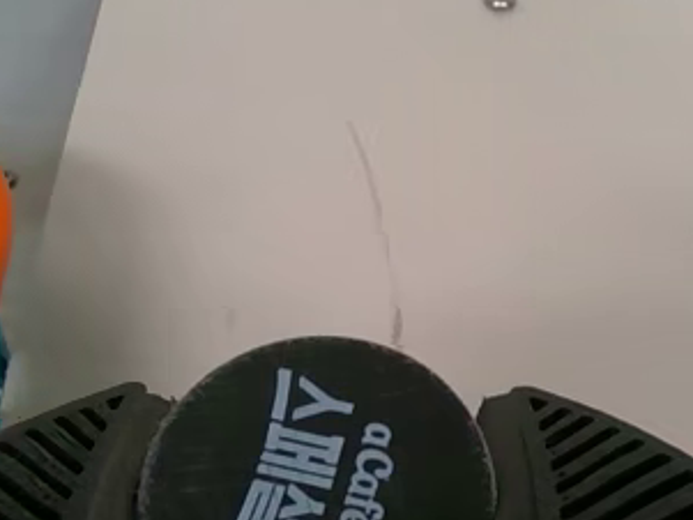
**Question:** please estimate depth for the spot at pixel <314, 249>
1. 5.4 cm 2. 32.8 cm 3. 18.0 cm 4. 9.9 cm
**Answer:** 2

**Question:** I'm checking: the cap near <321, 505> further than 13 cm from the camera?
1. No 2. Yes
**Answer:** 1

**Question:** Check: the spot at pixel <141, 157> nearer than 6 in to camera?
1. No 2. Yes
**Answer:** 1

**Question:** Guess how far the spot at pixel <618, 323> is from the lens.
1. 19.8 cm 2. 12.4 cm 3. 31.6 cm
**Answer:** 3

